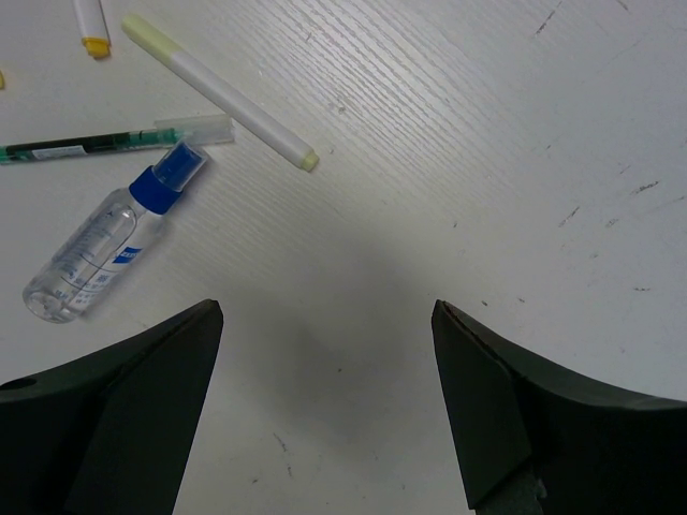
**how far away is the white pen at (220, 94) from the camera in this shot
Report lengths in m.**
It's about 0.228m away.

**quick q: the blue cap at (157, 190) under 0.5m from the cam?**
Yes.

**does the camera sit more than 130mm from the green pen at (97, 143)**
Yes.

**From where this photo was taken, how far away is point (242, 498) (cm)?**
It's roughly 29.1cm from the lens.

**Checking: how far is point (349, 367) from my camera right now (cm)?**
Its depth is about 26.4cm.

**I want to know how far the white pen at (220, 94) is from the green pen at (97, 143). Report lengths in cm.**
Just about 7.5cm.

